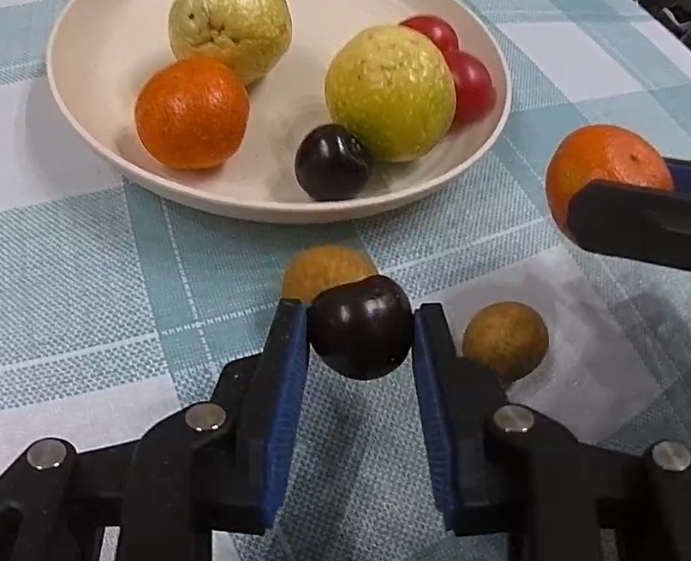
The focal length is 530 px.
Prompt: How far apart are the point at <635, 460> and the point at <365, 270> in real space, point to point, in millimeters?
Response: roughly 90mm

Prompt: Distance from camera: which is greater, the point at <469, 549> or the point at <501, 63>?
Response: the point at <501, 63>

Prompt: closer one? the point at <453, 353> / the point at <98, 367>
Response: the point at <453, 353>

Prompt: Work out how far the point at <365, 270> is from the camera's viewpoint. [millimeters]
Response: roughly 147mm

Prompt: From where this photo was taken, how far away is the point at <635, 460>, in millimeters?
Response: roughly 76mm

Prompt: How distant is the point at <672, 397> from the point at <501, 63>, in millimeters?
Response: roughly 158mm

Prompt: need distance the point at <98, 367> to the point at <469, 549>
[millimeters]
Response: roughly 118mm

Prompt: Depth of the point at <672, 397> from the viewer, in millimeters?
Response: roughly 168mm

